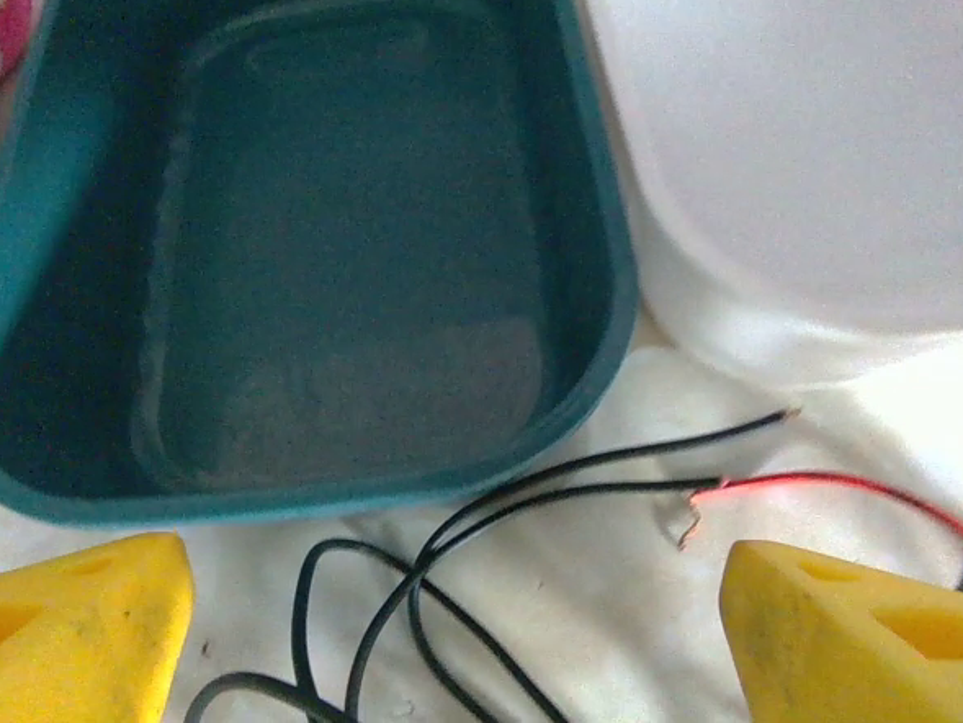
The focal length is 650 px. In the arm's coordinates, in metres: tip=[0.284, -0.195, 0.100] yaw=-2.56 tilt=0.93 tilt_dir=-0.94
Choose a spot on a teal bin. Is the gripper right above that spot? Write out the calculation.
Teal bin: at (300, 264)
Going straight down, the gripper lands at: (475, 613)
Error right in the image ~ -0.060 m
Error up in the image ~ 0.113 m
Image right, in the arm's axes = (cos(yaw), sin(yaw)) = (cos(-2.56), sin(-2.56)) = (-0.836, -0.549)
Image up, in the arm's axes = (-sin(yaw), cos(yaw)) = (0.549, -0.836)
Move = error right * image right + error up * image up = -0.060 * (-0.836, -0.549) + 0.113 * (0.549, -0.836) = (0.112, -0.062) m
Target = tip + move = (0.284, -0.195) + (0.112, -0.062) = (0.396, -0.257) m
Length of the move = sqrt(0.112**2 + (-0.062)**2) = 0.128 m
Lined up (within 0.02 m)? 0.128 >= 0.02, so no
